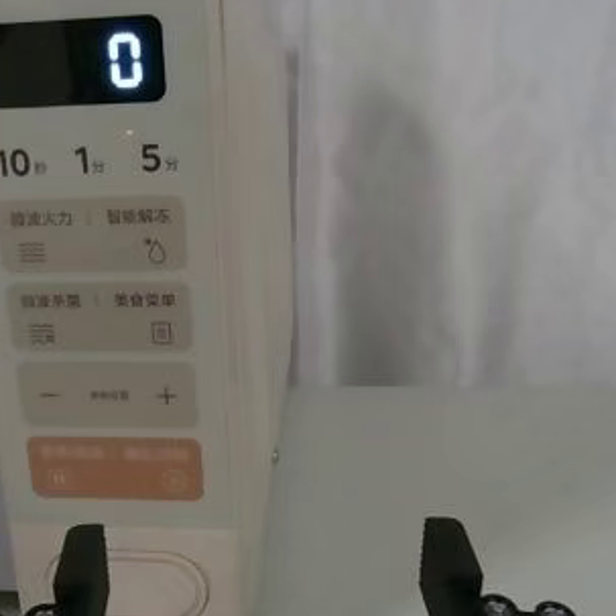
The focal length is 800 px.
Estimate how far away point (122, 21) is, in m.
0.221
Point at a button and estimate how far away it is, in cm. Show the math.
Location: (62, 395)
Edge pixels: (21, 394), (194, 394)
Span in pixels = 194 - 21 = 173 px
Physical span: about 5.6 cm
Distance = focal length * physical span / span in pixels = 800 * 5.6 / 173 = 25.9 cm
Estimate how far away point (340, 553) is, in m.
0.355
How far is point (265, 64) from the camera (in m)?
0.371
